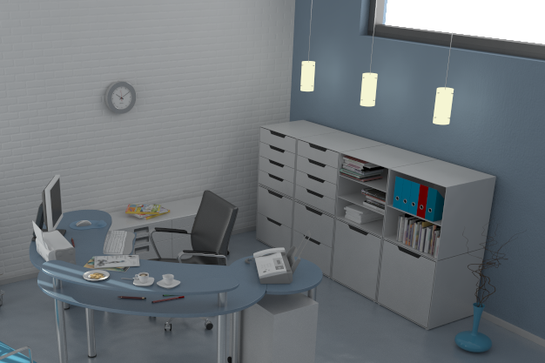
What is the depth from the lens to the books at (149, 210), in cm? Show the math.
Edge pixels: (128, 211), (169, 210)
Real size across the line of sight ≈ 37.7 cm
Size in pixels = √((169 − 128)² + (211 − 210)²) = 41 px
Focal length ≈ 770 px
Depth = focal length × real size ÷ size in pixels = 770 × 37.7 ÷ 41 = 708.0 cm
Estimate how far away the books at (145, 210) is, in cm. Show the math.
Edge pixels: (126, 209), (166, 209)
Real size across the line of sight ≈ 36.0 cm
Size in pixels = 166 − 126 = 40 px
Depth = focal length × real size ÷ size in pixels = 770 × 36.0 ÷ 40 = 693.0 cm
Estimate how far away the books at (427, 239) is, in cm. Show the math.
Edge pixels: (429, 226), (426, 253)
Real size across the line of sight ≈ 20.9 cm
Size in pixels = √((429 − 426)² + (253 − 226)²) = 27 px
Depth = focal length × real size ÷ size in pixels = 770 × 20.9 ÷ 27 = 596.0 cm
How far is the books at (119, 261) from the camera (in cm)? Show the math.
Edge pixels: (94, 262), (139, 260)
Real size across the line of sight ≈ 30.6 cm
Size in pixels = √((139 − 94)² + (262 − 260)²) = 45 px
Depth = focal length × real size ÷ size in pixels = 770 × 30.6 ÷ 45 = 523.6 cm
